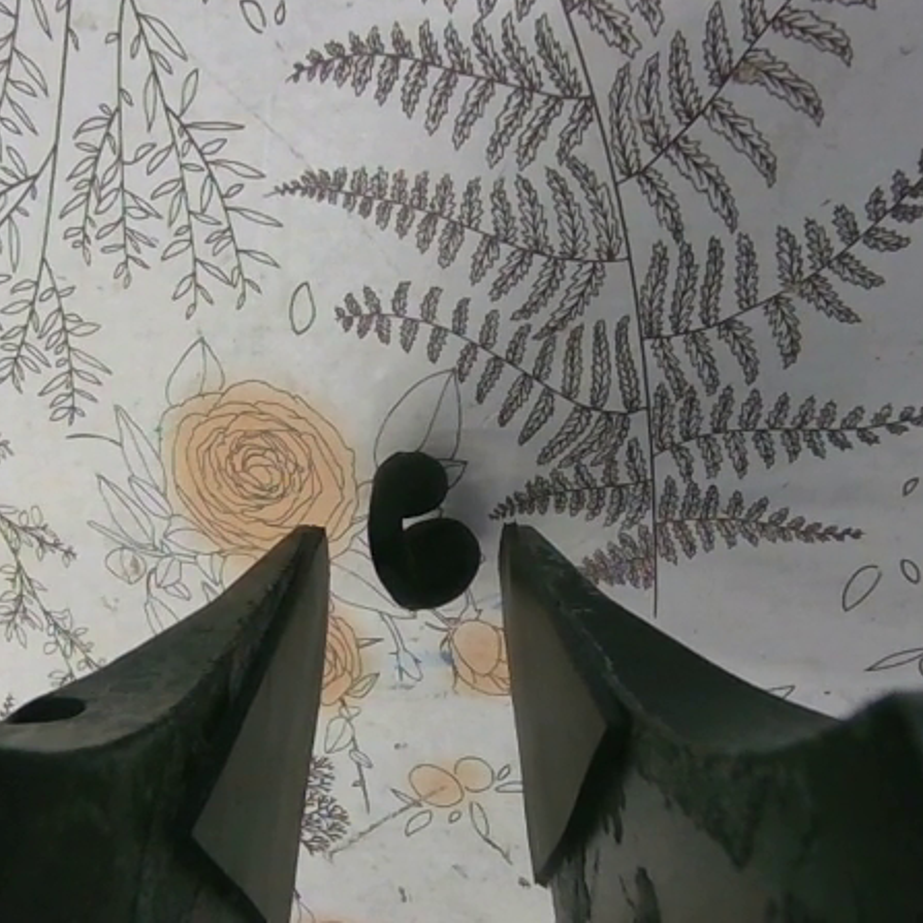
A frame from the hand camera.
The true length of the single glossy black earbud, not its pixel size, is 28mm.
